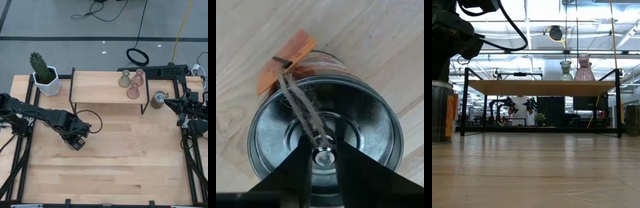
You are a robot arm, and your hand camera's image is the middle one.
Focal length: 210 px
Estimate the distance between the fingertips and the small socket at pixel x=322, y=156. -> The straight-line distance between the gripper tips and the small socket at pixel x=322, y=156 is 1.6 cm.
